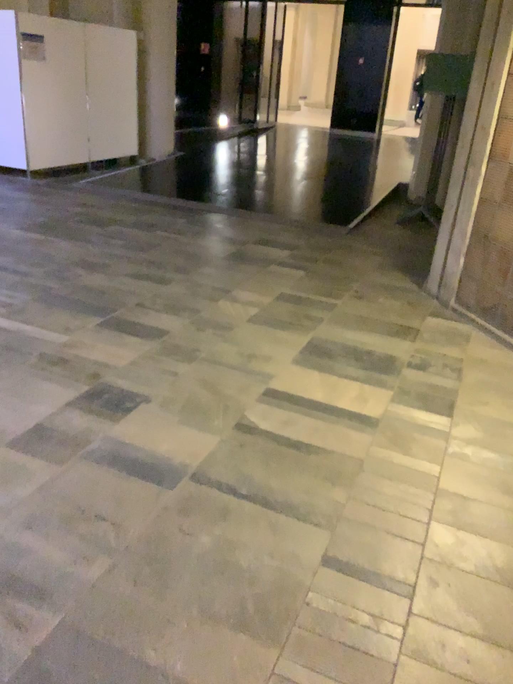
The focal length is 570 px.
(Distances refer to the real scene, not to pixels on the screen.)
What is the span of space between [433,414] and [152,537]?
1.54m

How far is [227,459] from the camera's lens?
2.39 meters

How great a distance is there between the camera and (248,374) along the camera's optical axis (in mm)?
3086

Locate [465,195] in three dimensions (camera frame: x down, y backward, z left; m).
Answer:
(-0.95, -3.89, -1.42)

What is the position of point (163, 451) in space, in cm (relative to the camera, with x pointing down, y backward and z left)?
(49, -240, 39)

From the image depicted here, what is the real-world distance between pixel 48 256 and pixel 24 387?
218cm

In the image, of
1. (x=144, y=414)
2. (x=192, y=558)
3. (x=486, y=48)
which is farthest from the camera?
(x=486, y=48)

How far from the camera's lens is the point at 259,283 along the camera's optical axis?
4.41 m

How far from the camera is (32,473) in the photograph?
220 cm

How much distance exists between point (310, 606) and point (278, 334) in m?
2.03

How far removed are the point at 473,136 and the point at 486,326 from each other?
126cm

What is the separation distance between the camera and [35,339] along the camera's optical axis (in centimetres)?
327

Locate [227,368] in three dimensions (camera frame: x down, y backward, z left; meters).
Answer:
(0.19, -3.12, 0.15)

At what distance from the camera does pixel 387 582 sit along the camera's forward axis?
185cm

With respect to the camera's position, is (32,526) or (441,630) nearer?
(441,630)

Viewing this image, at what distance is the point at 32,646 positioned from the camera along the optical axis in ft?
5.11

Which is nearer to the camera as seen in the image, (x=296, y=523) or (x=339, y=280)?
(x=296, y=523)

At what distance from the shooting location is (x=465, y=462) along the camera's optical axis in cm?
249

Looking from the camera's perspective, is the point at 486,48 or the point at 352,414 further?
the point at 486,48

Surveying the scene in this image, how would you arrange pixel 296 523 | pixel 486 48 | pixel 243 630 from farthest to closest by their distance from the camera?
pixel 486 48 → pixel 296 523 → pixel 243 630

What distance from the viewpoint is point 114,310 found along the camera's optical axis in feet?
12.3

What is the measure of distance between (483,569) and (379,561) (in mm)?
357

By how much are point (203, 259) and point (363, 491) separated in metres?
3.03
